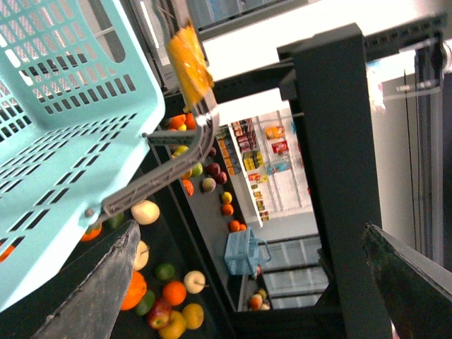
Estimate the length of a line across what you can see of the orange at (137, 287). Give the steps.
True size ≈ 8.5 cm
Endpoints: (130, 308), (142, 275)
Size in the image = √((142 − 130)² + (308 − 275)²) = 35 px
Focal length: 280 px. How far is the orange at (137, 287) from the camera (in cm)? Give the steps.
Distance = focal length × true size / size in the image = 280 × 8.5 / 35 = 68.0 cm
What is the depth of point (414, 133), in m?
0.844
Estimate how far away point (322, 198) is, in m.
0.525
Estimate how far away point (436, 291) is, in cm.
6.9
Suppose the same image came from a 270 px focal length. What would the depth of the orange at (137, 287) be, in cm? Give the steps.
Distance = focal length × true size / size in the image = 270 × 8.5 / 35 = 65.6 cm
